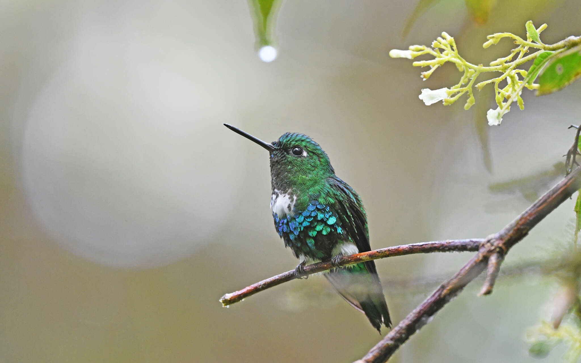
> Looking at this picture, how long is the thin brown branch seen at (357,259) (inches)? Format: JSON
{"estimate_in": 3.3}
> How long would the flower cluster seen at (473,71) be if I held it up to a ruler (inches)? Format: JSON
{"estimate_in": 2.1}
> Measure how far the flower cluster seen at (473,71) and the thin brown branch seen at (357,259) are from each other. (in inches) Format: JSON
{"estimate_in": 2.8}
